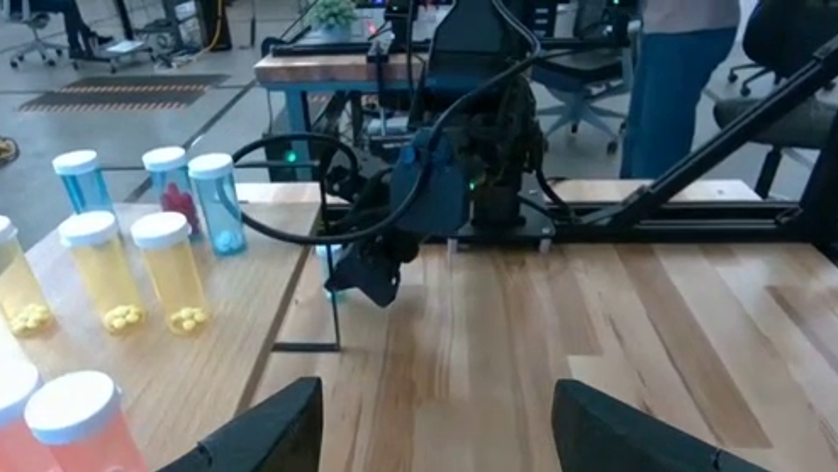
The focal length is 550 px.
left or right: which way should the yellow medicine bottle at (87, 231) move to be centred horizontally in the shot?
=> right
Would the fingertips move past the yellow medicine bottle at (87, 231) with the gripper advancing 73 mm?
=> Nope.
